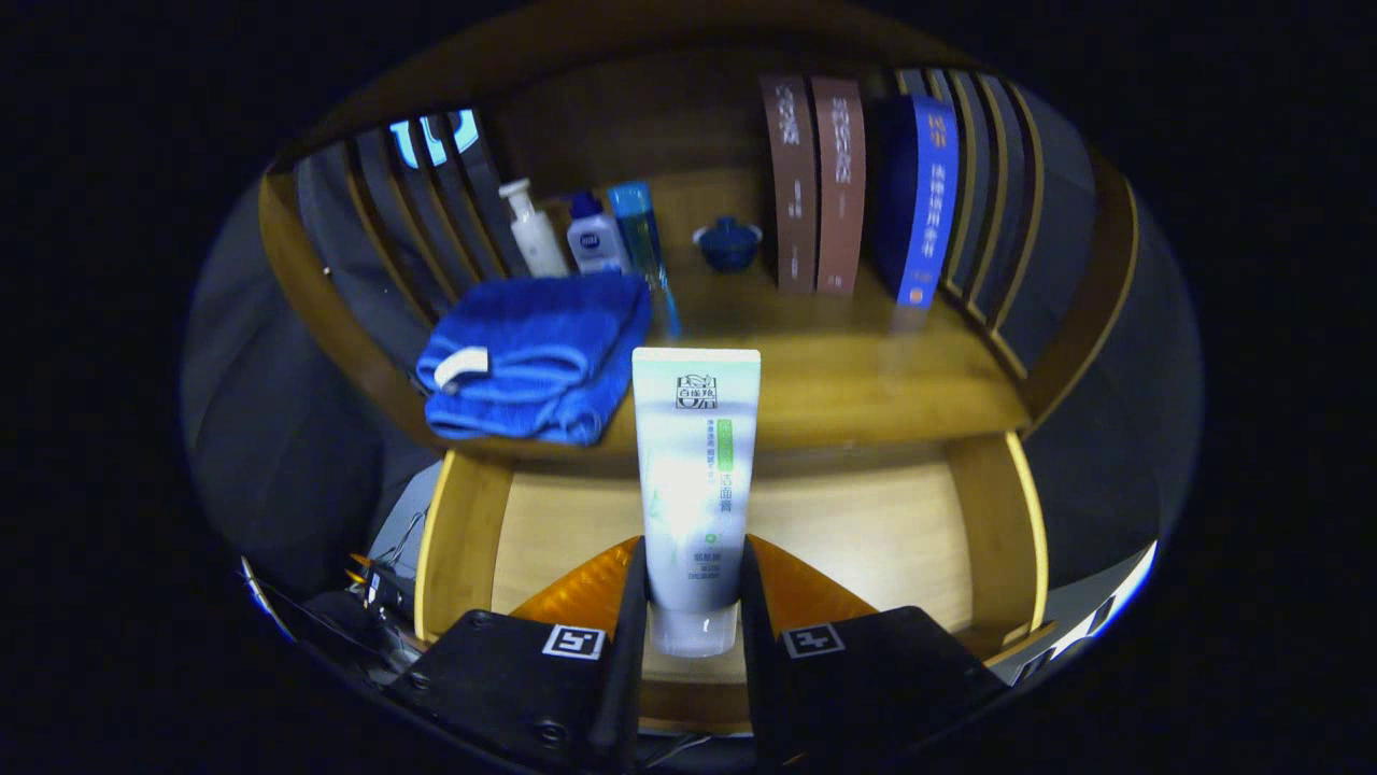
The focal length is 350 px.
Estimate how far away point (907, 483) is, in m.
0.30
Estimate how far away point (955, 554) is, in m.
0.23
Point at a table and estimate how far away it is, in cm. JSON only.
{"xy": [861, 377], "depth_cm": 24.5}
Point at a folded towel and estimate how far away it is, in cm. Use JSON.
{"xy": [533, 355], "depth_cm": 22.6}
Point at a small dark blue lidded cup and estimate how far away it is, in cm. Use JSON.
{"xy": [728, 243], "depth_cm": 32.5}
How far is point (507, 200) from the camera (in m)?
0.27
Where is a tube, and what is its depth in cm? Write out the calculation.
Location: (695, 474)
Edge pixels: (642, 502), (748, 502)
Apparent span = 748 - 642 = 106 px
Actual span ~ 3.6 cm
Depth = focal length * actual span / apparent span = 350 * 3.6 / 106 = 11.9 cm
